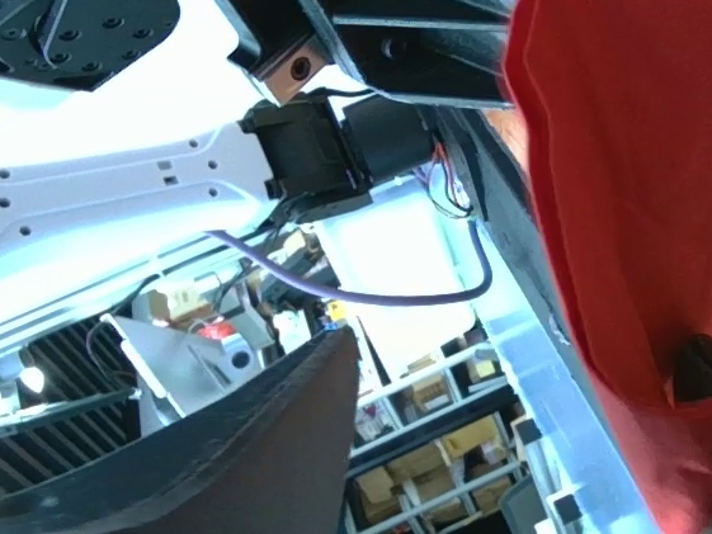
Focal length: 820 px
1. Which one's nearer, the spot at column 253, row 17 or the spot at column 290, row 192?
The spot at column 253, row 17 and the spot at column 290, row 192 differ in depth, and the closer of them is the spot at column 253, row 17.
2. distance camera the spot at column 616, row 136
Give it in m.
The spot at column 616, row 136 sits 0.104 meters from the camera.
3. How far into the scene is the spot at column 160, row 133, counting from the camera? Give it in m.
In camera coordinates, the spot at column 160, row 133 has a depth of 0.540 meters.
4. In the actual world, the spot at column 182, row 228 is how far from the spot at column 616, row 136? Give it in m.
The estimated distance from the spot at column 616, row 136 to the spot at column 182, row 228 is 0.478 meters.
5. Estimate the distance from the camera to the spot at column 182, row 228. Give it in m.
The range from the camera to the spot at column 182, row 228 is 0.560 meters.
